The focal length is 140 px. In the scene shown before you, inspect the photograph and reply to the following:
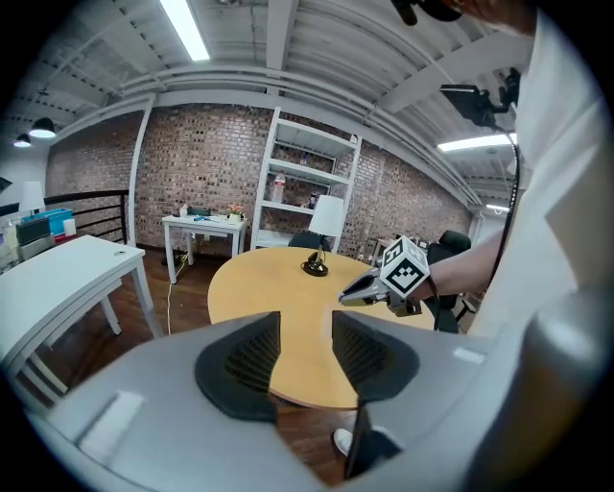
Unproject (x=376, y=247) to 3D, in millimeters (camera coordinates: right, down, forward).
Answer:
(1366, 43, 2720)

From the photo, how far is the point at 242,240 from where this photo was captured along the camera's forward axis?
6.139 ft

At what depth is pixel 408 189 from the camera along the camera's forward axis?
8.324 feet

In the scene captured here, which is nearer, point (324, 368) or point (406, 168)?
point (324, 368)

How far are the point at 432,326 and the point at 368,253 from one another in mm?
2414

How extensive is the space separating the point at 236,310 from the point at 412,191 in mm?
3519

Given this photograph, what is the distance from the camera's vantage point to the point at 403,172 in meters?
2.404

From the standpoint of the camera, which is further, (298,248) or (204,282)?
(204,282)

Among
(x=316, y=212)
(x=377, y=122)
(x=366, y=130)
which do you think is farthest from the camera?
(x=366, y=130)

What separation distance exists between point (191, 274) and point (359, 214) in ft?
9.010

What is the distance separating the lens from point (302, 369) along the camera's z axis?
0.254 metres

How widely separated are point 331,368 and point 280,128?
6.323 ft

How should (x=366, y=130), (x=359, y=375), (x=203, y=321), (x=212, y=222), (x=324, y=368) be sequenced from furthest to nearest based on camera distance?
(x=366, y=130) > (x=212, y=222) > (x=203, y=321) > (x=324, y=368) > (x=359, y=375)

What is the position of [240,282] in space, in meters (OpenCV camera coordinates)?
(-0.257, 0.144, 0.513)

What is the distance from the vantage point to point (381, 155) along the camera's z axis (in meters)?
2.211

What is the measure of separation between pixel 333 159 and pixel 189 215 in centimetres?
204.3

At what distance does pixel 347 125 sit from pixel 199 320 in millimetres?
3209

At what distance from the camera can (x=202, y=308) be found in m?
1.171

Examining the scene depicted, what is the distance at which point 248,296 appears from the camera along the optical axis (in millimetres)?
453

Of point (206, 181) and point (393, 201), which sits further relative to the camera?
point (393, 201)

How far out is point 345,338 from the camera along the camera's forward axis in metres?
0.103

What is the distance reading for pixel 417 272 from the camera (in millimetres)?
212

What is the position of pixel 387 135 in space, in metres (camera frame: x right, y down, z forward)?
(1.432, -1.996, 2.051)
